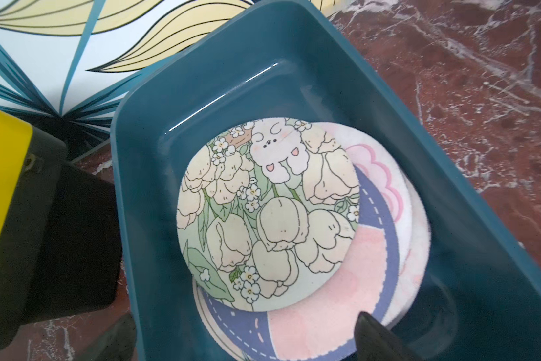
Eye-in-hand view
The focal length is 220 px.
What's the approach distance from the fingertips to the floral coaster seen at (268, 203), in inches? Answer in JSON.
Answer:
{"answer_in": 4.7}
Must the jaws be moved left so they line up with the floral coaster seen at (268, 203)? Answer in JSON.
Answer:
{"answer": false}
